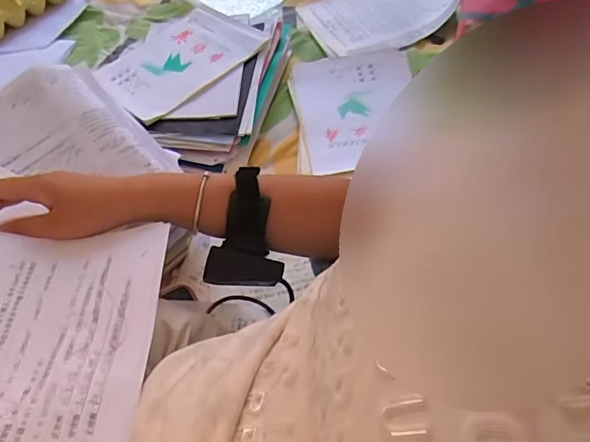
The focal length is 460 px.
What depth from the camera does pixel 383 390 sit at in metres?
0.16

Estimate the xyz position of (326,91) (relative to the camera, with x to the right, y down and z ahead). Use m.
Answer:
(0.049, -0.206, 0.736)

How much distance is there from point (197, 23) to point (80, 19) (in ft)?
1.04

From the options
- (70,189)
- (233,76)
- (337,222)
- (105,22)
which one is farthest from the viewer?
(105,22)

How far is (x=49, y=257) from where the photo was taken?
0.37 m

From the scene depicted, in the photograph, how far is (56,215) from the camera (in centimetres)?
38.3

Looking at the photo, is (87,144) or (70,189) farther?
(87,144)

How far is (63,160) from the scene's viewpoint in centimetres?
52.8

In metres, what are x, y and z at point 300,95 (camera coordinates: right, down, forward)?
(0.008, -0.199, 0.738)

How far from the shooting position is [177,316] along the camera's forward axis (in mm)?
366

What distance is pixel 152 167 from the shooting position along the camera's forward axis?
514 millimetres

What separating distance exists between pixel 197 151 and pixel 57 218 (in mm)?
269

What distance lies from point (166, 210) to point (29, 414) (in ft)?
0.61

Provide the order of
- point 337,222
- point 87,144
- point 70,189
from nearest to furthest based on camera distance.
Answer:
point 70,189 → point 337,222 → point 87,144

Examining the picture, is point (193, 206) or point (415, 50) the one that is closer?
point (193, 206)

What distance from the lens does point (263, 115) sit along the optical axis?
0.69 m

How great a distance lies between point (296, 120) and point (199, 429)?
53.4cm

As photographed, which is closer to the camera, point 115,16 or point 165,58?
point 165,58

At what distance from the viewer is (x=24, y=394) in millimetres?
281

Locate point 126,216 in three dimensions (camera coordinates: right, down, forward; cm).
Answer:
(-14.4, -0.4, 39.5)

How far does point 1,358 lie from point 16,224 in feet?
0.41

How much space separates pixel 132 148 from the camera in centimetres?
52.5

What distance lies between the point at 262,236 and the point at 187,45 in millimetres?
485
